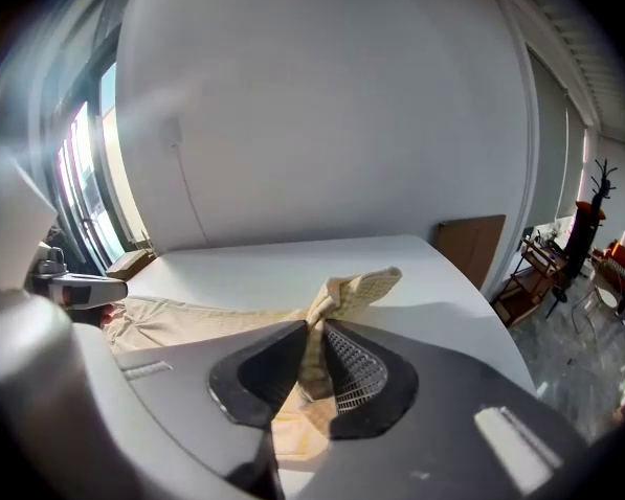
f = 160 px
**Question:** The point at (x=462, y=194) from the point at (x=200, y=266), distance?
[A] 114.5 centimeters
[B] 398.5 centimeters
[C] 213.6 centimeters
[D] 743.5 centimeters
**Answer:** [A]

**Question:** How much is the distance from the point at (x=415, y=191) to the point at (x=200, y=275)?
[A] 165.4 centimeters
[B] 85.0 centimeters
**Answer:** [B]

**Question:** Let me know whether the point at (x=415, y=191) is farther from the camera than 100 centimeters.
[A] Yes
[B] No
**Answer:** [B]

